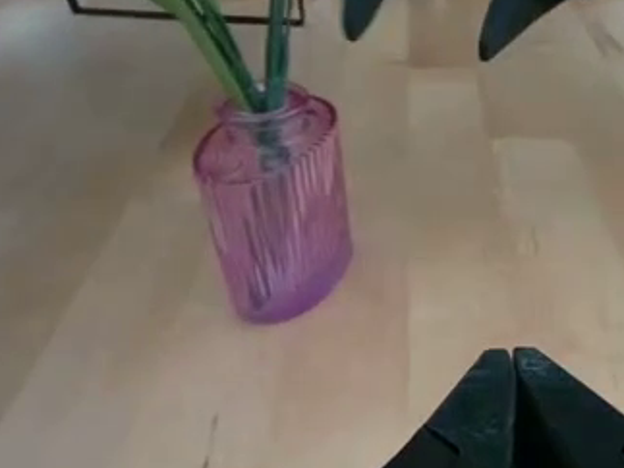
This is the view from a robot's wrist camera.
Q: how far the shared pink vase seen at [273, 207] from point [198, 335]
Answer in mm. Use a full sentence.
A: The distance separating the shared pink vase seen at [273, 207] and point [198, 335] is roughly 62 mm.
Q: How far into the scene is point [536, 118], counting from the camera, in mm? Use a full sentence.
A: The distance between the lens and point [536, 118] is 364 mm.
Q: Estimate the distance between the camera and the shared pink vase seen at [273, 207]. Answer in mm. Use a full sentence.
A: The shared pink vase seen at [273, 207] has a depth from the camera of 237 mm.
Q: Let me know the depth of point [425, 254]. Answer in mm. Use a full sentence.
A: The camera sees point [425, 254] at a depth of 279 mm.
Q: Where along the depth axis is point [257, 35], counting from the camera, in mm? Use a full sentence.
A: Point [257, 35] lies at roughly 508 mm from the camera.
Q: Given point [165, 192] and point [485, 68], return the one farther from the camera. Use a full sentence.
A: Between point [165, 192] and point [485, 68], the greater distance from the camera belongs to point [485, 68].
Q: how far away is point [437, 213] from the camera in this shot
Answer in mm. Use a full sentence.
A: From the viewpoint of this photo, point [437, 213] is 302 mm away.
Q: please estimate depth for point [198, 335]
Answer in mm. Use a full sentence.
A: Point [198, 335] lies at roughly 258 mm from the camera.
